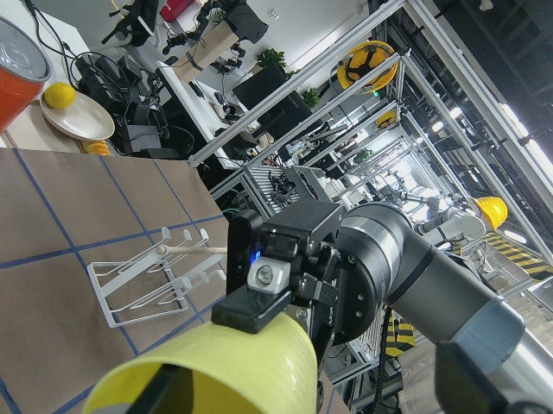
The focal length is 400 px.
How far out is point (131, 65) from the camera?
1.344 m

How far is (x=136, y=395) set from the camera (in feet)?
0.513

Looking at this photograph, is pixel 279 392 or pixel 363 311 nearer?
pixel 279 392

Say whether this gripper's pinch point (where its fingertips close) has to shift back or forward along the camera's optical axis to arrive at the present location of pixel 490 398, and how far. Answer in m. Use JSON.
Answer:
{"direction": "back", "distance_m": 0.051}

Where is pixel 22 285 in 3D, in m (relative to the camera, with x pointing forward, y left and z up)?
(0.634, 0.406, -0.122)

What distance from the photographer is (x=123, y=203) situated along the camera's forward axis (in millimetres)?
988

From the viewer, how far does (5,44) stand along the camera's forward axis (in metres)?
0.733

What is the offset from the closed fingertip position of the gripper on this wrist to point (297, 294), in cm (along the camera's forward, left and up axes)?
(2.7, 0.4, 1.7)

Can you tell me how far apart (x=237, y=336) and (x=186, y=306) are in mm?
849

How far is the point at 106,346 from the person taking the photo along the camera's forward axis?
70.3 cm

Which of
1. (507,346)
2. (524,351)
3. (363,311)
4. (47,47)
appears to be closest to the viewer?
(363,311)

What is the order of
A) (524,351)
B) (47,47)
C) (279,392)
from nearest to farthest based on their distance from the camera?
(279,392) → (524,351) → (47,47)

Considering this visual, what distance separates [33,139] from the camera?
37.41 inches

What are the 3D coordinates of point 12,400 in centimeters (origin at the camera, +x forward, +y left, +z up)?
(52.6, 35.2, -25.4)

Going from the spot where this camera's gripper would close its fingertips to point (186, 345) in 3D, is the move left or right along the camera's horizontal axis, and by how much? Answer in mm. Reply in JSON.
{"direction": "left", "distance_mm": 46}

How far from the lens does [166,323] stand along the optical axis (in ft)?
2.851

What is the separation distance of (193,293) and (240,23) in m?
1.630

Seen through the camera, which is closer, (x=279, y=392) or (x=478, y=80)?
(x=279, y=392)

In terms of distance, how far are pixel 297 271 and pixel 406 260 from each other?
0.208 m

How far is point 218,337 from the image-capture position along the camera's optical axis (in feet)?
0.498

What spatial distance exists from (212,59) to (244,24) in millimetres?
265

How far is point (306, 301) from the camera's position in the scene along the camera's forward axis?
0.663ft

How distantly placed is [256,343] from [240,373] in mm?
20

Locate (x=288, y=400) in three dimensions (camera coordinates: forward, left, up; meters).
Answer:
(0.137, -0.003, -0.066)

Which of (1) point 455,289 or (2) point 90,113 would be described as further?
(2) point 90,113

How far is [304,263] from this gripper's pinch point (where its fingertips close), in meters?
0.045

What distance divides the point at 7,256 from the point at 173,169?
72.6cm
